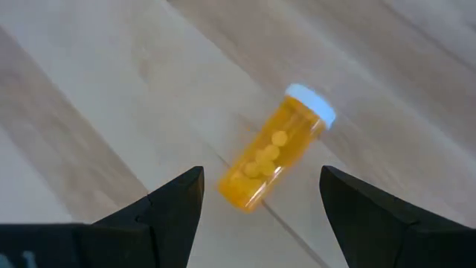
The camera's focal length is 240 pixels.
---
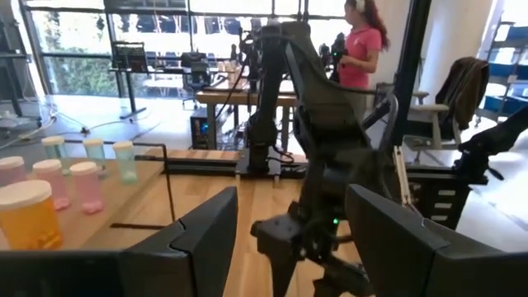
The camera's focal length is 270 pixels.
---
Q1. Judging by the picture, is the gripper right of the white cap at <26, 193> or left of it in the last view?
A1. right

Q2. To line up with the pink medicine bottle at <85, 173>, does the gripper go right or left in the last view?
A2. left

